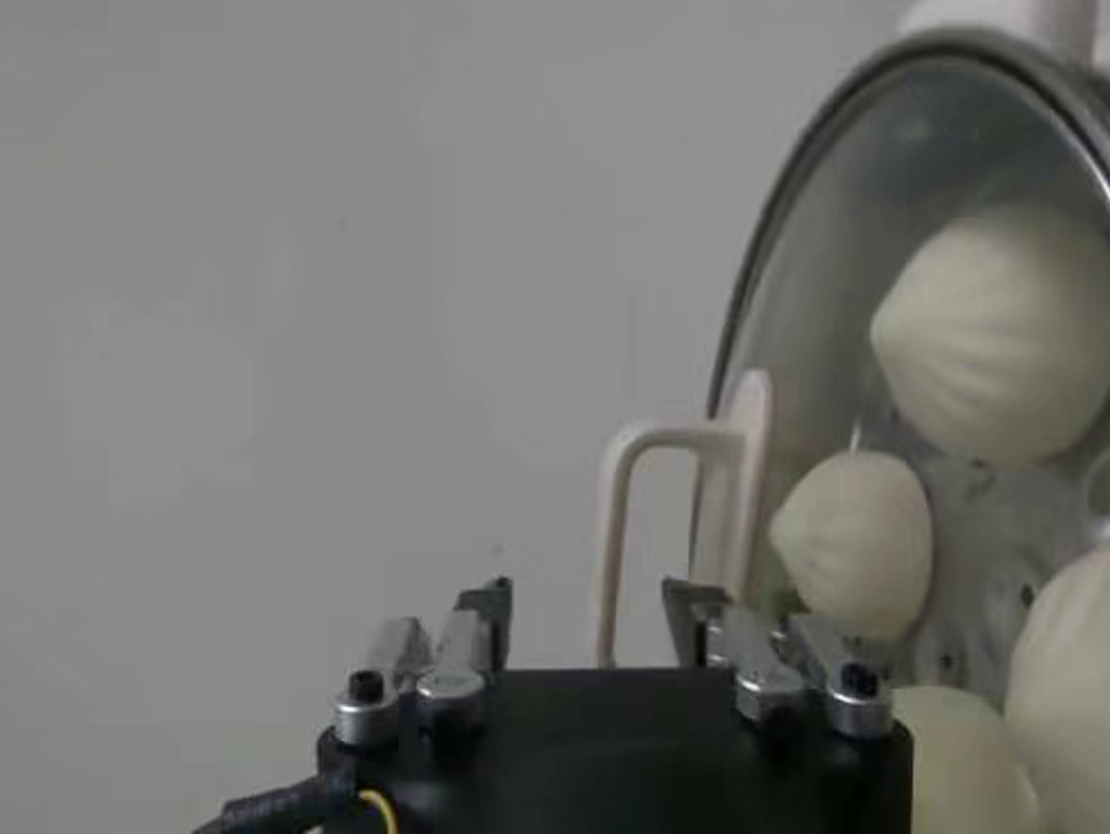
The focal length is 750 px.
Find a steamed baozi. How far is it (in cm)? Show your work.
Pixel: (1000, 334)
Edge pixels: (932, 443), (1079, 222)
Size in the image = √((1079 − 932)² + (443 − 222)²) = 265 px
True size ≈ 7.5 cm
Distance from the camera = focal length × true size ÷ size in the image = 750 × 7.5 ÷ 265 = 21.2 cm
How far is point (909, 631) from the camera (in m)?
0.286
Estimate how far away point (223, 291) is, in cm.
52.4
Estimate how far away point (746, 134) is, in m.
0.539
